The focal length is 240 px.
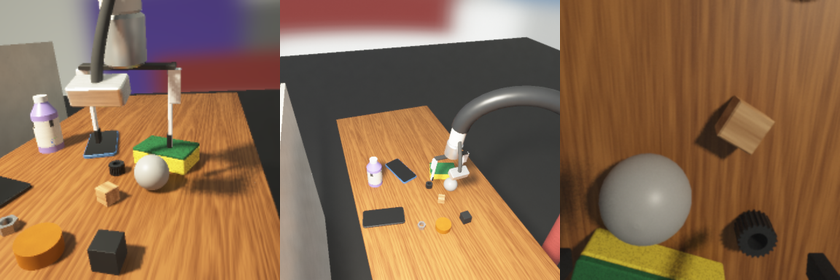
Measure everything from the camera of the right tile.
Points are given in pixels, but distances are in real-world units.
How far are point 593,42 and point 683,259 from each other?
17.0 centimetres

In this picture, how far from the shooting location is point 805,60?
0.16 m

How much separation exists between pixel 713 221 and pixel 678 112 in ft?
0.30

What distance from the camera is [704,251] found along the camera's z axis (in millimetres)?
205

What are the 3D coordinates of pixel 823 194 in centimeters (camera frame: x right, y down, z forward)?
(9.7, 4.2, 18.9)

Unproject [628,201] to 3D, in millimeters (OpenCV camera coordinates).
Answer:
(-38, 32, 129)

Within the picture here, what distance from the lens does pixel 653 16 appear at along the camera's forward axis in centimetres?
15.1

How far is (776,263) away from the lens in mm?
210

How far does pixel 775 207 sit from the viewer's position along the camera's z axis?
0.633 ft

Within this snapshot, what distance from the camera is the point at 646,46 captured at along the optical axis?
15.6 centimetres

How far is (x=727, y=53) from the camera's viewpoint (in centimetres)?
15.8

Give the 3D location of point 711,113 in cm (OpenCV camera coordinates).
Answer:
(0.9, -1.9, 16.9)

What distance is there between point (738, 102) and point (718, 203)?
0.283 feet

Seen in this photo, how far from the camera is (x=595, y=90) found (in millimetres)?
164

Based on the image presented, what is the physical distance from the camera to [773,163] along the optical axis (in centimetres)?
18.1

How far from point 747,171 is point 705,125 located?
4.8 cm
